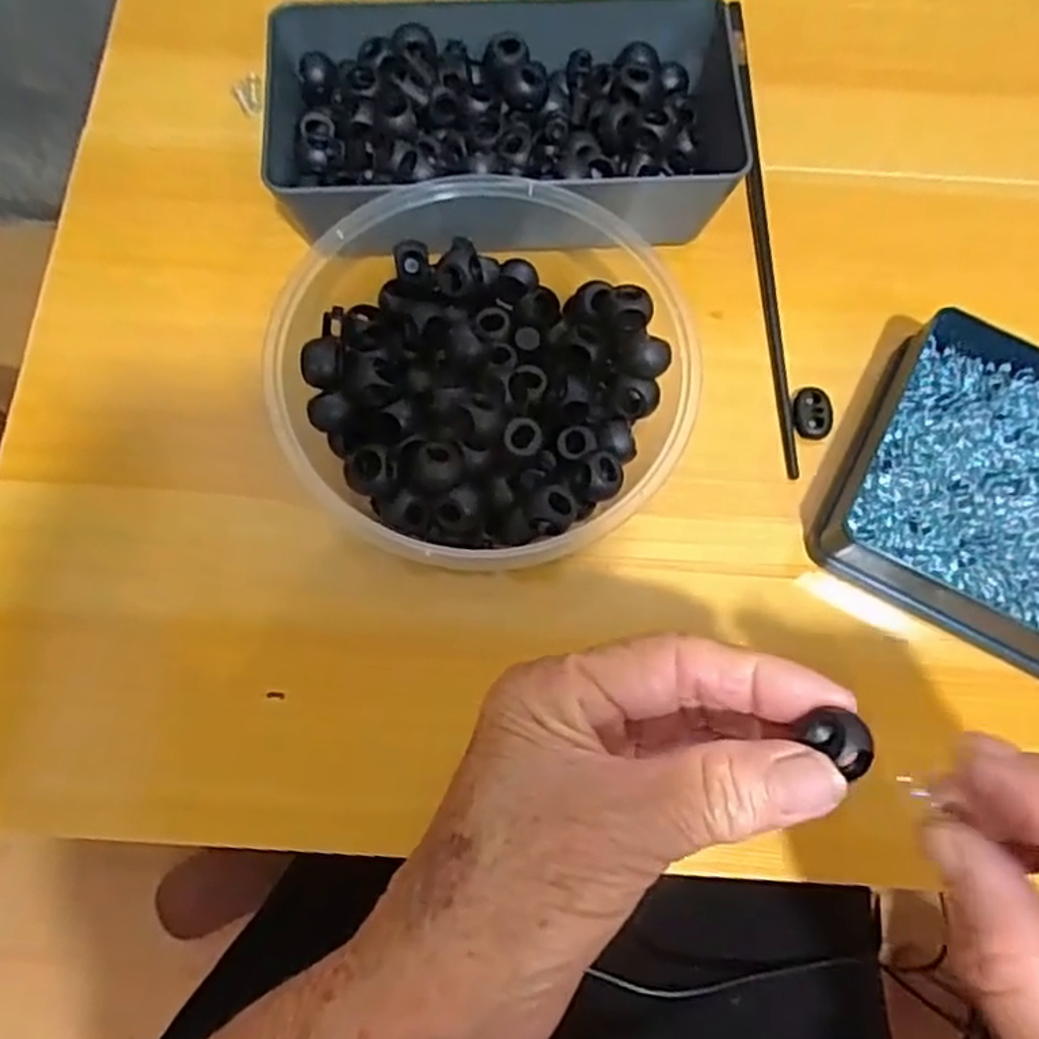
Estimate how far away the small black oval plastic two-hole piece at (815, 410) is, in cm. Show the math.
Endpoints: (812, 386), (812, 441)
True span ≈ 2.2 cm
Apparent span = 441 - 386 = 55 px
Focal length ≈ 810 px
Distance = focal length × true span / apparent span = 810 × 2.2 / 55 = 32.4 cm
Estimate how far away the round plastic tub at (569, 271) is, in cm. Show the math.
Endpoints: (262, 373), (700, 373)
True span ≈ 16.3 cm
Apparent span = 700 - 262 = 438 px
Distance = focal length × true span / apparent span = 810 × 16.3 / 438 = 30.1 cm
